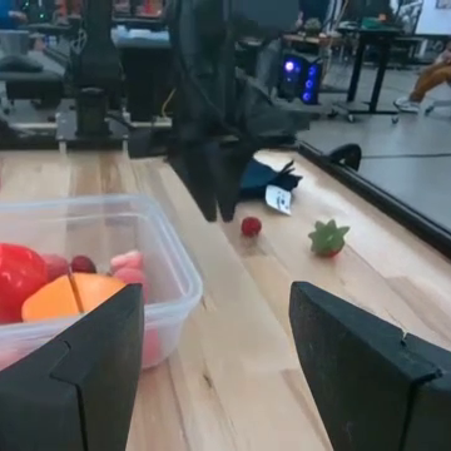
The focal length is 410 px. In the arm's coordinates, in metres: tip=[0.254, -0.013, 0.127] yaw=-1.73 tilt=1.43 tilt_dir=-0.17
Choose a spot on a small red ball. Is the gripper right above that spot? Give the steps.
Small red ball: at (251, 226)
Spot straight below the gripper: below the picture
Gap right in the picture ≈ 0.080 m
Gap up in the picture ≈ 0.314 m
Picture right, in the arm's axes = (cos(yaw), sin(yaw)) = (cos(-1.73), sin(-1.73)) = (-0.159, -0.987)
Picture up, in the arm's axes = (-sin(yaw), cos(yaw)) = (0.987, -0.159)
Move = gap right * picture right + gap up * picture up = 0.080 * (-0.159, -0.987) + 0.314 * (0.987, -0.159) = (0.297, -0.129) m
Target = tip + move = (0.254, -0.013) + (0.297, -0.129) = (0.551, -0.142) m
Length of the move = sqrt(0.297^2 + (-0.129)^2) = 0.324 m
Lined up (within 0.02 m)? 0.324 >= 0.02, so no
